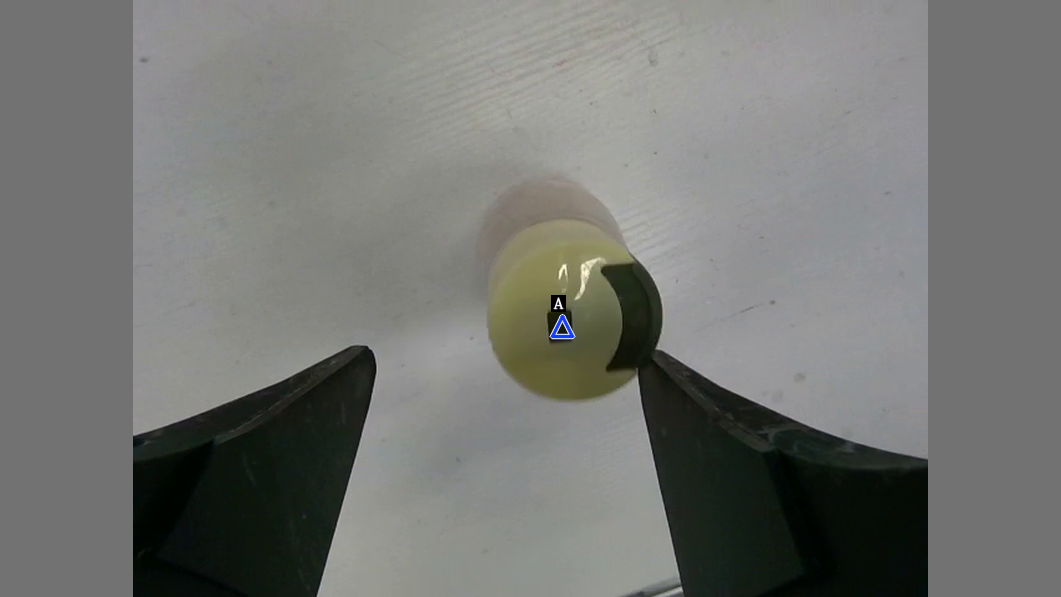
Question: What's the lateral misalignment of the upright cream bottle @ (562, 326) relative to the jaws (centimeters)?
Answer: 1.7 centimetres to the right

